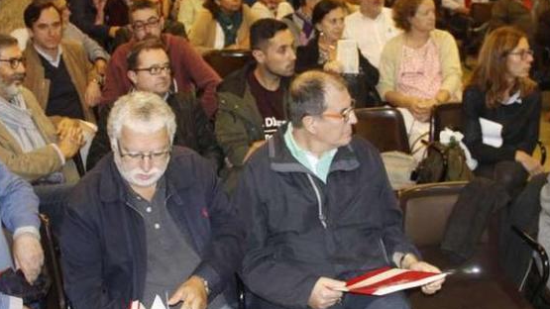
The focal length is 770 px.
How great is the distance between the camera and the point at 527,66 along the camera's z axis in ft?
12.8

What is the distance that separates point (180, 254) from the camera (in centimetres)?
269

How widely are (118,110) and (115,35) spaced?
369cm

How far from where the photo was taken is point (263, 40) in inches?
153

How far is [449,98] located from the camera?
4773mm

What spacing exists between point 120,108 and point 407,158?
181 cm

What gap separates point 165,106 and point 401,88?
2.58 meters

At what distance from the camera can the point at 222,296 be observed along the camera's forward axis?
9.02 ft

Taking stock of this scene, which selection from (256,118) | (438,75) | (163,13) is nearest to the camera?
(256,118)

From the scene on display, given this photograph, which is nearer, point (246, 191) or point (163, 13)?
point (246, 191)

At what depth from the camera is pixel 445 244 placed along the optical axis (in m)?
3.02

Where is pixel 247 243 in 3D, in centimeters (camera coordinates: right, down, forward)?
(-10, 32, 278)

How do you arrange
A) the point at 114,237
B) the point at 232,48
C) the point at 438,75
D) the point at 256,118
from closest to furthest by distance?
the point at 114,237, the point at 256,118, the point at 438,75, the point at 232,48

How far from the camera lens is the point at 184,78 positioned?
15.5 feet

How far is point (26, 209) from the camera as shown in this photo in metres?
2.83

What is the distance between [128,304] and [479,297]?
1.34m

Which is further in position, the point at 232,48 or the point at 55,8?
the point at 232,48

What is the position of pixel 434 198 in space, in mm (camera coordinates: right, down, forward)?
(643, 178, 3081)

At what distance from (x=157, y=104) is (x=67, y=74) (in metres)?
2.18

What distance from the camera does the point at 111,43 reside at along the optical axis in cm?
644

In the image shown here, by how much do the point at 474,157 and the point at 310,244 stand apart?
5.21ft

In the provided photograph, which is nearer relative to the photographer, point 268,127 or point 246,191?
point 246,191

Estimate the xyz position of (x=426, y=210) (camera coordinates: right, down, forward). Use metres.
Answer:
(0.61, 0.23, 3.09)
